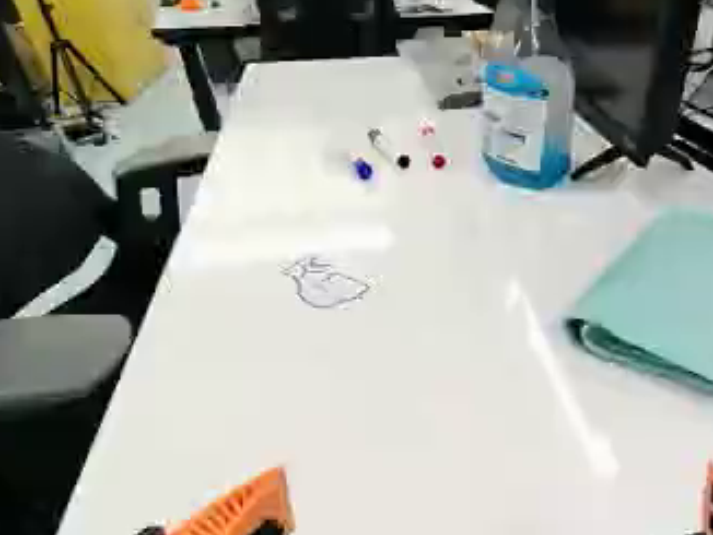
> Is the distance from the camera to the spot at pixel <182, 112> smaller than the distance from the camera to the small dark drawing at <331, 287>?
No.
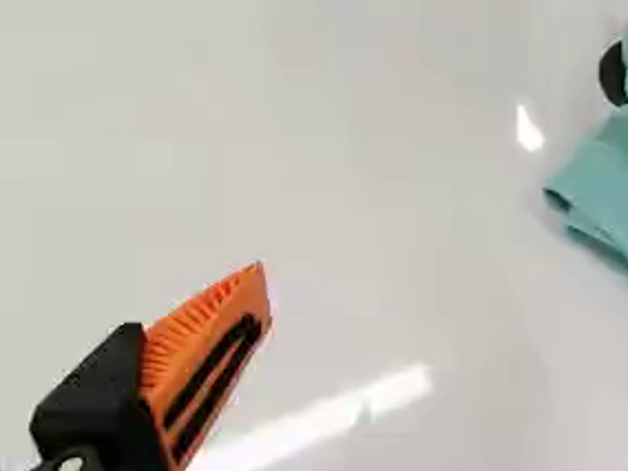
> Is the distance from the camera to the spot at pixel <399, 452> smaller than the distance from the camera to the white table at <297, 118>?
Yes.
